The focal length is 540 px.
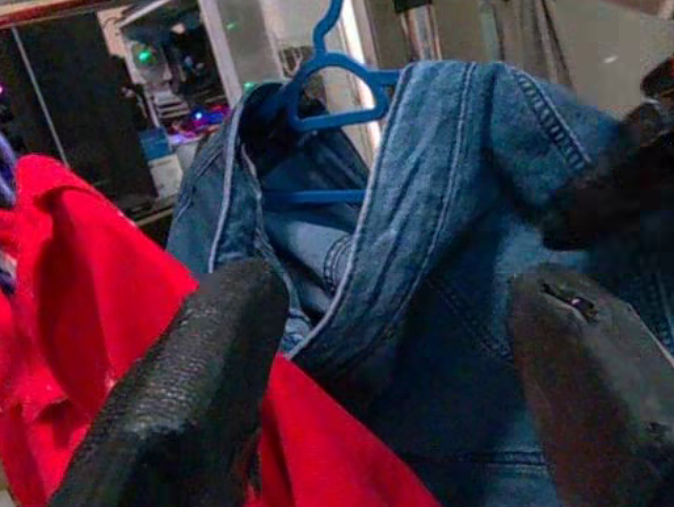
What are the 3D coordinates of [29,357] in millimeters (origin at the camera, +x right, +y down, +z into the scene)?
(-144, 49, 250)

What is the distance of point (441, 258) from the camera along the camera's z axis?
233 millimetres

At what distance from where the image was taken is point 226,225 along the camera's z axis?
0.925 ft

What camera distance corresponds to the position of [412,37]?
329mm

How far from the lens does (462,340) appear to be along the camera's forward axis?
0.253 m

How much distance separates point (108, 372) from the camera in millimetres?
237

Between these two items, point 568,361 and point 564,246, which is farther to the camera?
point 564,246

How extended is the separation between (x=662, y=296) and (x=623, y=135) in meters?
0.079

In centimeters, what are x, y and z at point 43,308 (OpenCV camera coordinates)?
(-12.7, 2.4, 23.1)

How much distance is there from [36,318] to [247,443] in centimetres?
19.2

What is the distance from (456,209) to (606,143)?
0.210ft

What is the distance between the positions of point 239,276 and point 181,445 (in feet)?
0.108

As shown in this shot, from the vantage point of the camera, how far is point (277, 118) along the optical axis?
0.334 m

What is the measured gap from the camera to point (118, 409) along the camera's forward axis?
0.062 m

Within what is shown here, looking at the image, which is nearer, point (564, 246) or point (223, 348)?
point (223, 348)

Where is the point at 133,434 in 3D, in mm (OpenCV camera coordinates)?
(-23, 20, 60)

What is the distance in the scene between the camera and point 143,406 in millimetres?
62

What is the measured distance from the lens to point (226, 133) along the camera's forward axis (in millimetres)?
310

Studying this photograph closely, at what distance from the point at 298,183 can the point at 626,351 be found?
0.933 feet

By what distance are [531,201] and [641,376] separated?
0.174 m

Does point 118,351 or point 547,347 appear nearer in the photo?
point 547,347
